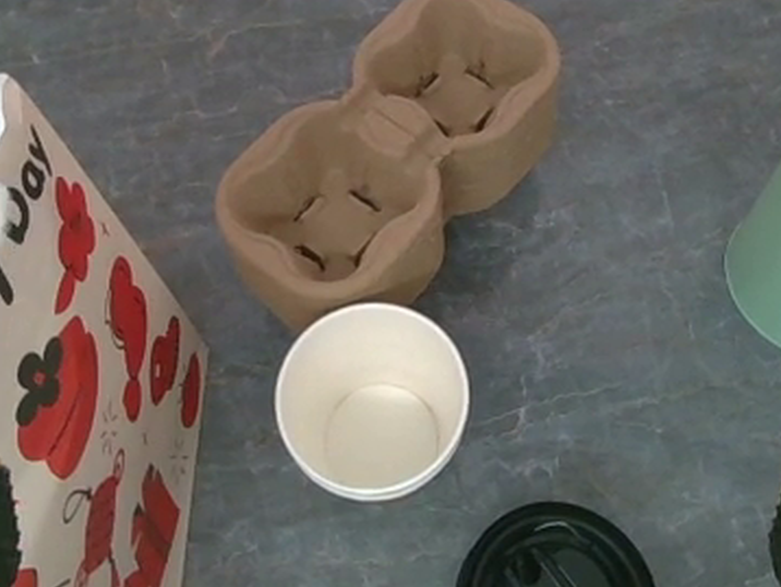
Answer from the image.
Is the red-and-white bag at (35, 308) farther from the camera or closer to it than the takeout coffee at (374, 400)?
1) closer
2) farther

1

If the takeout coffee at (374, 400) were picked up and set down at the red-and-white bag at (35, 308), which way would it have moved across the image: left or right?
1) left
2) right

1

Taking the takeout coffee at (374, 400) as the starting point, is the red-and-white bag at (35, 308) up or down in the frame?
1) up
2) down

1

